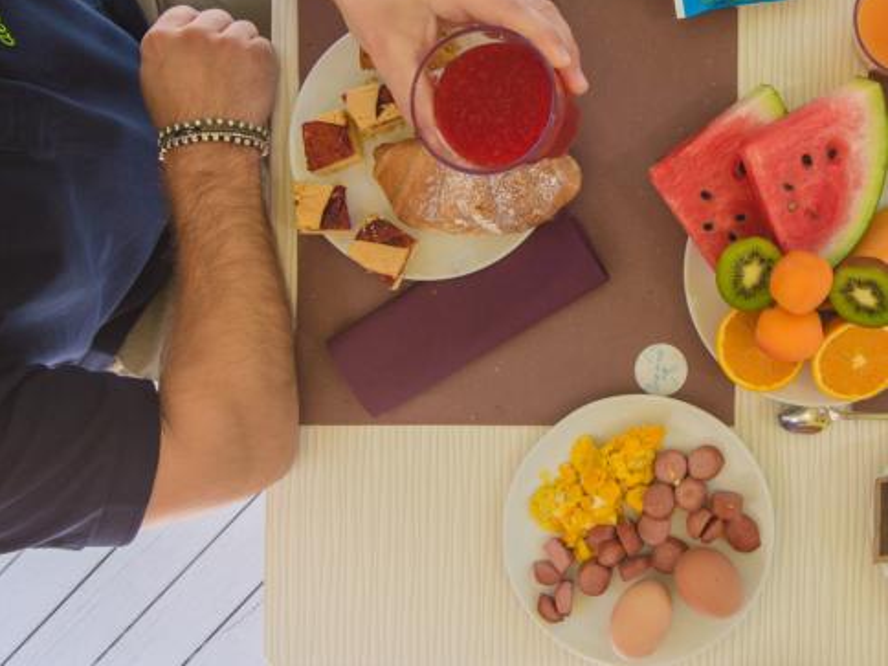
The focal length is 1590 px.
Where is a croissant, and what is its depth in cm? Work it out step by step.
Position in the image: (472, 193)
Edges: (377, 180), (571, 199)
Span in the image = √((571 - 377)² + (199 - 180)²) = 195 px
Real span ≈ 13.2 cm
Depth = focal length · real span / span in the image = 1590 · 13.2 / 195 = 107.6 cm
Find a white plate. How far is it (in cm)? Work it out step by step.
Position in the image: (367, 189)
Edges: (305, 81), (461, 276)
Span in the image = √((461 - 305)² + (276 - 81)²) = 250 px
Real span ≈ 17.4 cm
Depth = focal length · real span / span in the image = 1590 · 17.4 / 250 = 110.7 cm
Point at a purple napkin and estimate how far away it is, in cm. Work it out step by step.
Position in the image: (463, 318)
Edges: (345, 380), (591, 248)
Span in the image = √((591 - 345)² + (380 - 248)²) = 279 px
Real span ≈ 19.4 cm
Depth = focal length · real span / span in the image = 1590 · 19.4 / 279 = 110.6 cm
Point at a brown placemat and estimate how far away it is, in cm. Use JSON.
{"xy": [611, 204], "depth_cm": 110.9}
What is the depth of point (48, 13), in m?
1.167
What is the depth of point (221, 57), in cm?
115.0
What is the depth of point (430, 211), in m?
1.078
